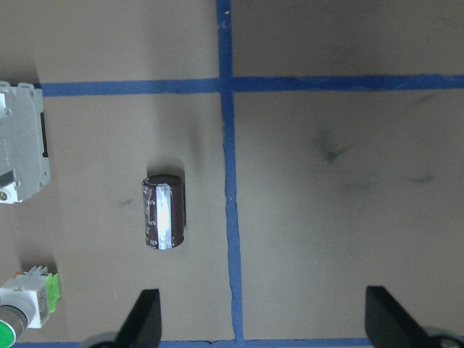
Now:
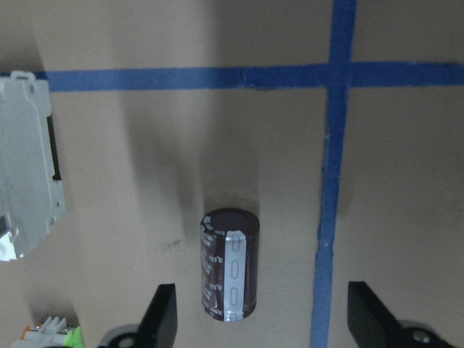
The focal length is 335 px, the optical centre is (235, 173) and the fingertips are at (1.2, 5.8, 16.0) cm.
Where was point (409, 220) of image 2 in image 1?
[283, 179]
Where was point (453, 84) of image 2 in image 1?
[295, 90]
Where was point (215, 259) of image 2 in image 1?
[150, 202]
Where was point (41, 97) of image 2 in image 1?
[37, 99]
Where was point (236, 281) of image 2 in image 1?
[165, 218]
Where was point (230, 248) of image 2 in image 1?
[159, 193]
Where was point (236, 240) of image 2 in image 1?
[163, 188]
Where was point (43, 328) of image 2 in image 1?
[30, 272]
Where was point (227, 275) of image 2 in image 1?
[159, 213]
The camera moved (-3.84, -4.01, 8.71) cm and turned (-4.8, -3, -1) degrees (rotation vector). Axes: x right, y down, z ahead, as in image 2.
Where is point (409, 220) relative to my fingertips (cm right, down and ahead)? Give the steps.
In image 1: (283, 179)
Lens distortion: small
Without the rotation = (283, 179) rotated by (4.8, 3, 1) degrees = (301, 152)
Shift in x = 301 - 409 = -108 px
Pixels from centre = 301 - 235 = 66 px
Depth = (focal length * move right - pixels from centre * move ahead) / shift = (335 * (-3.84) - 66 * 8.71) / (-108) = (-1286.4 - 574.86) / (-108) = -1861.26 / (-108) = 17.2 cm
Right of the camera = (x - centre x) * depth / focal length = (409 - 235) * 17.2 / 335 = 8.9 cm
Down from the camera = (y - centre y) * depth / focal length = (220 - 173) * 17.2 / 335 = 2.4 cm
Offset = (right, down, depth) - fingertips = (8.9, 2.4, 17.2) - (1.2, 5.8, 16.0) = (7.7, -3.4, 1.2) cm
Between the fingers? no
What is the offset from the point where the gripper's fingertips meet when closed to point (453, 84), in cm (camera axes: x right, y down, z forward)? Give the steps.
In image 1: (295, 90)
Lens distortion: small
Without the rotation = (295, 90) rotated by (4.8, 3, 1) degrees = (317, 60)
Shift in x = 317 - 453 = -136 px
Pixels from centre = 317 - 235 = 82 px
Depth = (focal length * move right - pixels from centre * move ahead) / shift = (335 * (-3.84) - 82 * 8.71) / (-136) = (-1286.4 - 714.22) / (-136) = -2000.62 / (-136) = 14.7 cm
Right of the camera = (x - centre x) * depth / focal length = (453 - 235) * 14.7 / 335 = 9.6 cm
Down from the camera = (y - centre y) * depth / focal length = (84 - 173) * 14.7 / 335 = -3.9 cm
Offset = (right, down, depth) - fingertips = (9.6, -3.9, 14.7) - (1.2, 5.8, 16.0) = (8.4, -9.7, -1.3) cm
Between the fingers? no
